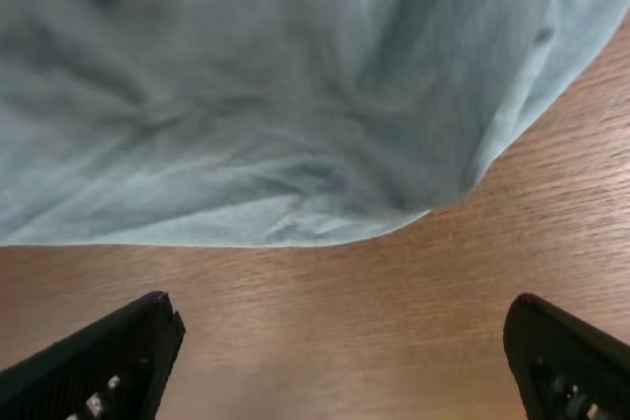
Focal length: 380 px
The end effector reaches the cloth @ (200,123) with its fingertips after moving 0.05 metres left, 0.04 metres up and 0.06 metres forward.
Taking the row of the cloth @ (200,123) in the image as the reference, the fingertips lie below it.
